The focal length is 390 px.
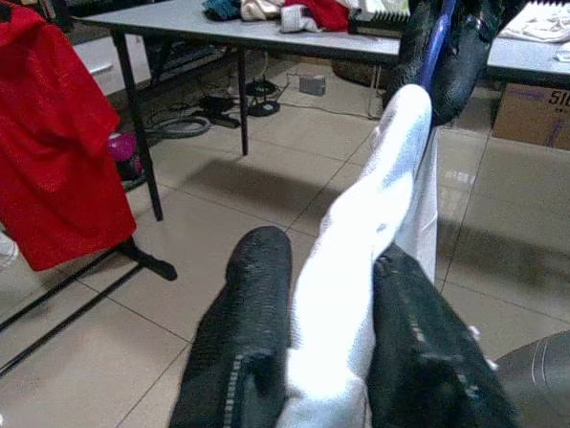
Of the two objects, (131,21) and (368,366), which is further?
(131,21)

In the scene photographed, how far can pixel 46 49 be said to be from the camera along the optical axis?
2.580 feet

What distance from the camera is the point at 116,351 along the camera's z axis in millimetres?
983

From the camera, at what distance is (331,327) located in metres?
0.07

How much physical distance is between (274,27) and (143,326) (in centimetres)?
82.9

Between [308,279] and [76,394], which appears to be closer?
[308,279]

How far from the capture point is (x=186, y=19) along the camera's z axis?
0.97 metres

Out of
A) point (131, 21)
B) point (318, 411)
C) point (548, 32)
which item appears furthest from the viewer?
point (131, 21)

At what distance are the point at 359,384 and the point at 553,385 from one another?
1.310 feet

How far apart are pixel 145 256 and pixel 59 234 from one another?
10.54 inches

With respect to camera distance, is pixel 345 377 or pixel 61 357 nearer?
pixel 345 377

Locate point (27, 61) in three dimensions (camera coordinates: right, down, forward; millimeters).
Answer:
(-524, -309, 785)

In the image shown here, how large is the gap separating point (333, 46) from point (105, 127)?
0.54 meters

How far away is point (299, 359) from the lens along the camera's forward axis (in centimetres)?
6.7

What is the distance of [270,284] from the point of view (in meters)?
0.07

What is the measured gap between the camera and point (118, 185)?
39.96 inches

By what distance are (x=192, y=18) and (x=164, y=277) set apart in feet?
2.38

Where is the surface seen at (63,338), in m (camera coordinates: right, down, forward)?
(-0.584, 0.329, 1.016)

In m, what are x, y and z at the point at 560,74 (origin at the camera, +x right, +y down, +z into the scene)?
(0.439, -0.222, 0.610)

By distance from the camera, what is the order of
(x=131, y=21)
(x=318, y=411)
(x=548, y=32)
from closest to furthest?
1. (x=318, y=411)
2. (x=548, y=32)
3. (x=131, y=21)

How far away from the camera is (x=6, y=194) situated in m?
0.91

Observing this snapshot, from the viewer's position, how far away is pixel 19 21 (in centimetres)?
74.6

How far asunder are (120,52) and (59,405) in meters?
0.90
